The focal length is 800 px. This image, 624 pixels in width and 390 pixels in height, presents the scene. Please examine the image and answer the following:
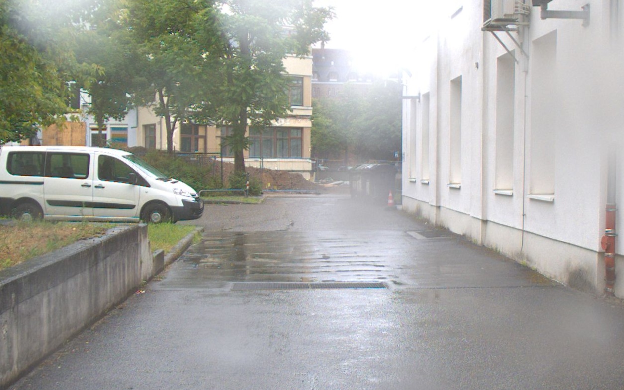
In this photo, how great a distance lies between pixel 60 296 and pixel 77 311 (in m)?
0.56

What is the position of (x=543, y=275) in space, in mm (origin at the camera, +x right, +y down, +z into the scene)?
(3328, 1109, 11430)

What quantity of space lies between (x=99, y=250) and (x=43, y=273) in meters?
1.95

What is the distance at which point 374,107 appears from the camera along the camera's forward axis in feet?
255

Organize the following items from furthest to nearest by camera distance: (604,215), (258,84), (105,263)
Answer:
(258,84)
(604,215)
(105,263)

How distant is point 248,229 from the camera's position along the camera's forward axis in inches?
764

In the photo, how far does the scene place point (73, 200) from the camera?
62.4 feet

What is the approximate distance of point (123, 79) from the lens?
117 ft

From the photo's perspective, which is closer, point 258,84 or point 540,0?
point 540,0

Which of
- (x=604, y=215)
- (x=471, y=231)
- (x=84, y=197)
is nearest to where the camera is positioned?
(x=604, y=215)

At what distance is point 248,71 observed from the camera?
3419cm

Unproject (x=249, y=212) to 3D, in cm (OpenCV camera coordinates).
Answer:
(-193, 50, 2490)

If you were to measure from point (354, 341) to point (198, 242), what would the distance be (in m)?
9.81

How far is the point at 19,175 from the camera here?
19.0 meters

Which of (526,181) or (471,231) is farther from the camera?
(471,231)

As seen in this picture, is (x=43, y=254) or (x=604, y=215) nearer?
(x=43, y=254)

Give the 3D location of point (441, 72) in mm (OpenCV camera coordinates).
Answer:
(3128, -2825, 19270)

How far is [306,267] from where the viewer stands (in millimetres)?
13006

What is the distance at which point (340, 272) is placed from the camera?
12.4m

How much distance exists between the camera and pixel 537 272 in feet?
38.5

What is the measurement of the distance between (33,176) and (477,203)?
34.1 feet

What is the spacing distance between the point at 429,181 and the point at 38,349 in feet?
49.5

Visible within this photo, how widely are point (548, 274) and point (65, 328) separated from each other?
702 cm
